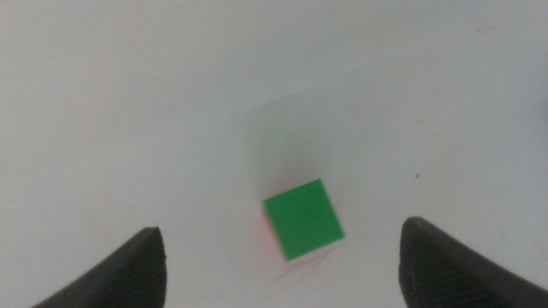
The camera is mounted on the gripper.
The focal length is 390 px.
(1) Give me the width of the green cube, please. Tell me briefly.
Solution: The real-world width of the green cube is close to 4.7 cm.
